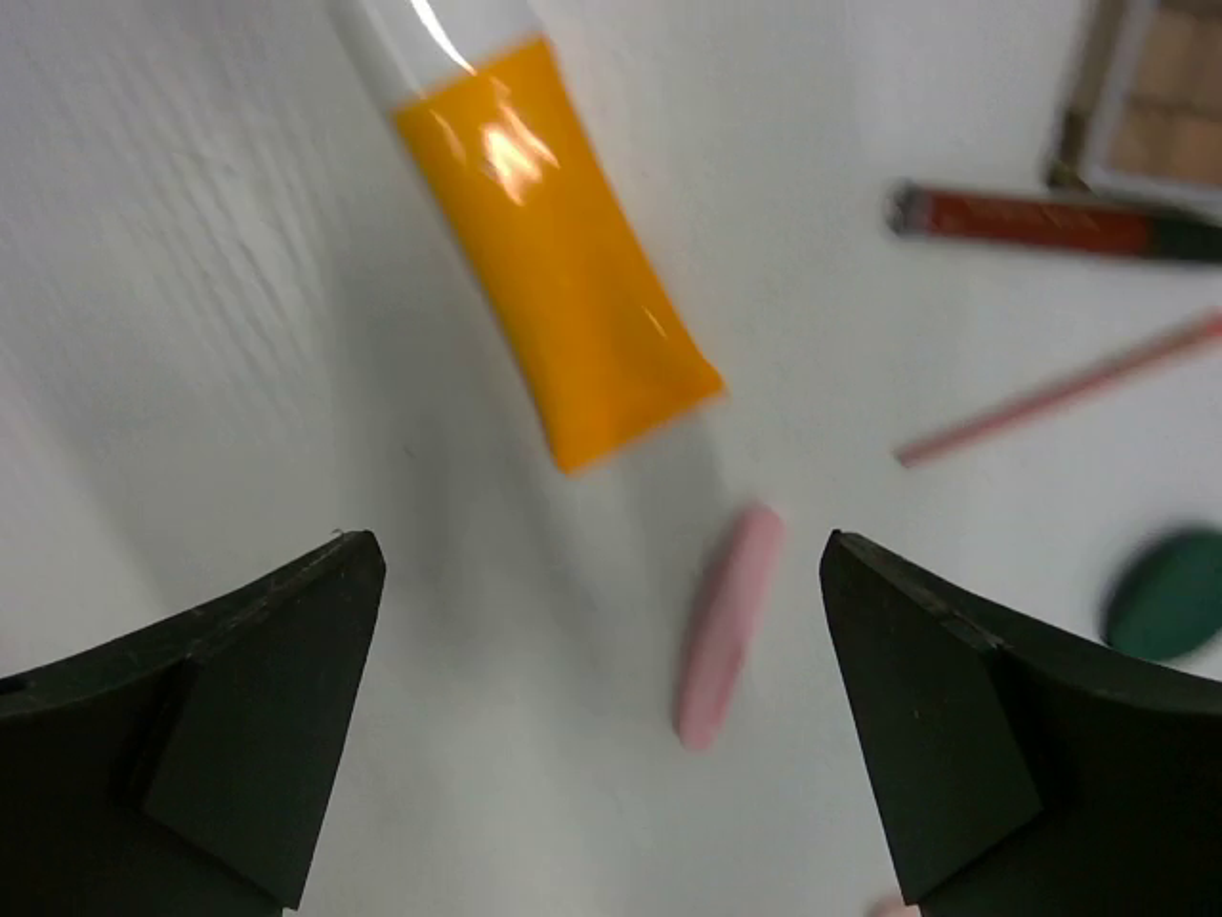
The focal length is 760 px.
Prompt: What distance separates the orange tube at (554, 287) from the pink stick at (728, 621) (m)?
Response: About 0.108 m.

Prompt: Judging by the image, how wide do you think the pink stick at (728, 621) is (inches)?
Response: My estimate is 0.8 in.

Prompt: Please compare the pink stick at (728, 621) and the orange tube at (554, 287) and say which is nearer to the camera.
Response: The orange tube is nearer.

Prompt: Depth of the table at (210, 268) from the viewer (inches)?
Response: Looks like 6.5 in.

